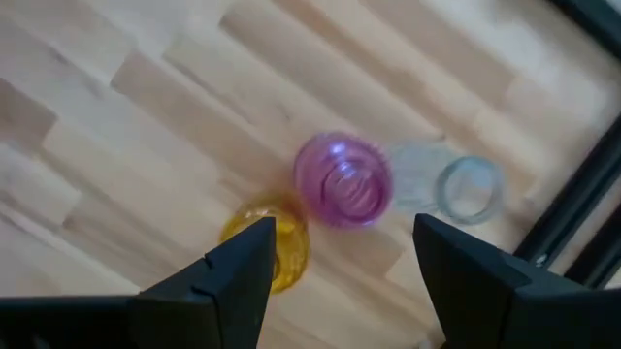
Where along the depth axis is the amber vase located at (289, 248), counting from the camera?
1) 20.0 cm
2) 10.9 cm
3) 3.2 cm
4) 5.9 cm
1) 20.0 cm
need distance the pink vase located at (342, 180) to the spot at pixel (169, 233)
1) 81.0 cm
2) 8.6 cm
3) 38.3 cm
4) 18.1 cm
4) 18.1 cm
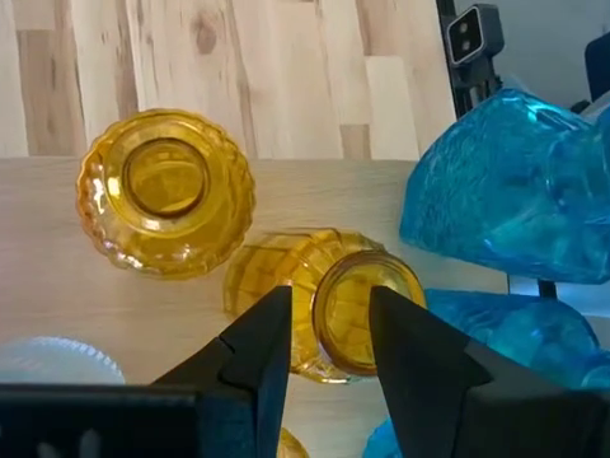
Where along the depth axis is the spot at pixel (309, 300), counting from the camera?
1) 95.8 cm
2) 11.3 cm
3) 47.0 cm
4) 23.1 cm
2) 11.3 cm
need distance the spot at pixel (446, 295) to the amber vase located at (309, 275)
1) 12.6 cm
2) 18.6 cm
1) 12.6 cm
